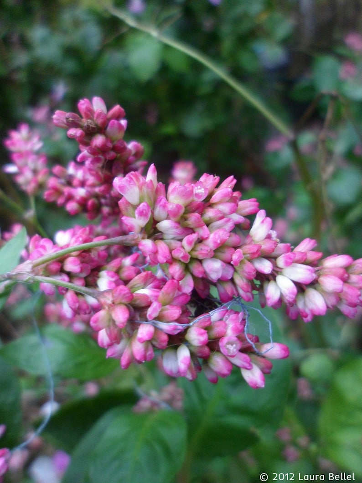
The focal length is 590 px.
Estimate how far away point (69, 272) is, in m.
0.076
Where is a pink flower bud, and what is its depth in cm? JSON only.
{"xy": [273, 350], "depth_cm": 7.5}
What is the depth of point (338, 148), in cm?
17.3
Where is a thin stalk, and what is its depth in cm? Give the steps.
Position in the image: (250, 99)
Opposite edges: (111, 7), (323, 217)
Span in the image = √((323 - 111)² + (217 - 7)²) = 298 px
Real span ≈ 6.5 cm
Distance = focal length × real span / span in the image = 590 × 6.5 / 298 = 12.9 cm
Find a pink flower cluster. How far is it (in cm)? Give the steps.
Position in the image: (93, 160)
Opposite edges: (83, 212), (103, 101)
Span in the image = √((103 - 83)² + (212 - 101)²) = 113 px
Real span ≈ 1.6 cm
Distance = focal length × real span / span in the image = 590 × 1.6 / 113 = 8.4 cm
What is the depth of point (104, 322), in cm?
7.0
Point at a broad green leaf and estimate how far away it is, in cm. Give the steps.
Position in the image: (235, 403)
Opposite edges: (195, 456), (280, 312)
Span in the image = √((280 - 195)² + (456 - 312)²) = 167 px
Real span ≈ 3.0 cm
Distance = focal length × real span / span in the image = 590 × 3.0 / 167 = 10.6 cm
